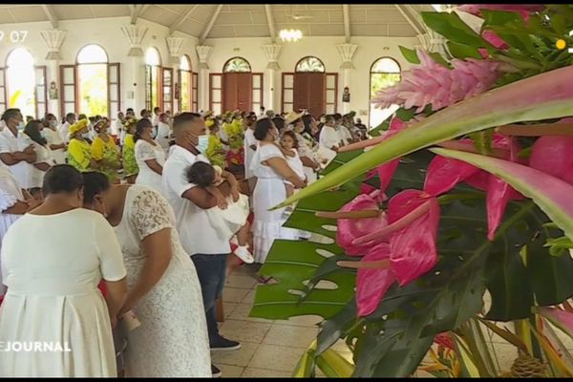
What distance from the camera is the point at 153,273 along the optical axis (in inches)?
107

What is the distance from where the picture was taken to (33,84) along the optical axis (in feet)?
59.7

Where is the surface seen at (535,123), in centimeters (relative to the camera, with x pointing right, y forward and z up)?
(16, 44, 4)

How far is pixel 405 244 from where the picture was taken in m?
0.48

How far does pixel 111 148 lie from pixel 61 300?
5609mm

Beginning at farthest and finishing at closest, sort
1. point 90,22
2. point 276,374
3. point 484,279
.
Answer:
point 90,22, point 276,374, point 484,279

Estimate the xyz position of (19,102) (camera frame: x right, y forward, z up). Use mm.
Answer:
(-7362, 18469, 2437)

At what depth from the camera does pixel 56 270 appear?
242cm

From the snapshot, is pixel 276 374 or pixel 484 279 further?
pixel 276 374

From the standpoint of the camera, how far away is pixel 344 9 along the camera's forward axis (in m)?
19.2

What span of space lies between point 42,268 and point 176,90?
17.6 m

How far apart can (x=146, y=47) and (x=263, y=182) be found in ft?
42.5

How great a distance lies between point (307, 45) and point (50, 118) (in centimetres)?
1171

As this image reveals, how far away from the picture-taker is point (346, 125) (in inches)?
535

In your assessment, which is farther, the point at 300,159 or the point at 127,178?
the point at 127,178

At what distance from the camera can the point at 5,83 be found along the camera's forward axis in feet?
61.0

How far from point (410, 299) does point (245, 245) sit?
4.55 metres

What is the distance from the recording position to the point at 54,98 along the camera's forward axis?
17812mm

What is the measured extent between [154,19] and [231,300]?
14012mm

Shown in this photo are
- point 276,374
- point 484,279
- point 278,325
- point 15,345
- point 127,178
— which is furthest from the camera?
point 127,178

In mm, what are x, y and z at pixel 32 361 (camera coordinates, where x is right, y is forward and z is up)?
(-939, 2479, -631)

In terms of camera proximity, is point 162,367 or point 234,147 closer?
point 162,367

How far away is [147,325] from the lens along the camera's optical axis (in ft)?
9.29
